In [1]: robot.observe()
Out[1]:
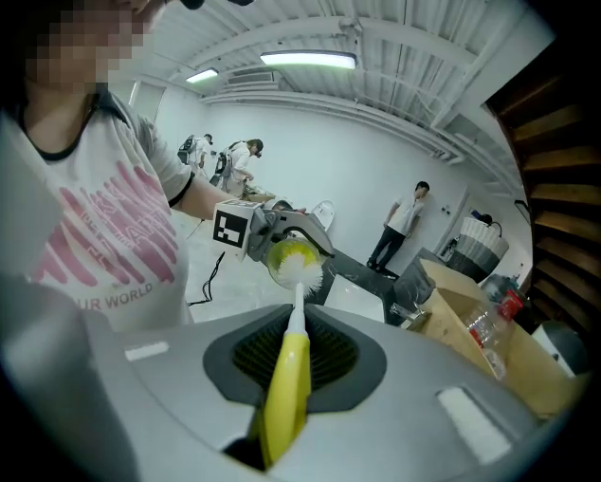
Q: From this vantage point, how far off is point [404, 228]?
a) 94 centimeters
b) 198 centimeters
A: b) 198 centimeters
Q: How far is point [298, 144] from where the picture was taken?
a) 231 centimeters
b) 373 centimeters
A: a) 231 centimeters
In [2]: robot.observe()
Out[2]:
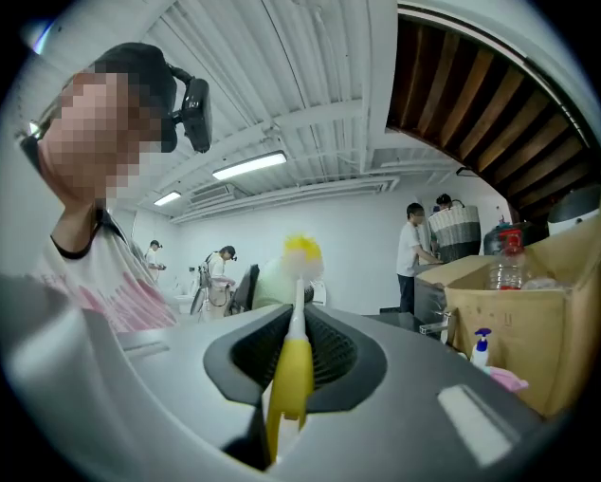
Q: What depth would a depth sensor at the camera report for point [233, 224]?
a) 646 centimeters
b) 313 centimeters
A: b) 313 centimeters
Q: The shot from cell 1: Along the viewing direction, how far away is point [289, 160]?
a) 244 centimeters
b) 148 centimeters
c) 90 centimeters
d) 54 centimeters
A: a) 244 centimeters
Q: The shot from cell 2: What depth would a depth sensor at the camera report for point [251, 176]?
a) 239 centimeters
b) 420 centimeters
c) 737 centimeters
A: a) 239 centimeters
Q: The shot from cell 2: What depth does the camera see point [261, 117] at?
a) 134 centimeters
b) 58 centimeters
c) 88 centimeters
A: a) 134 centimeters
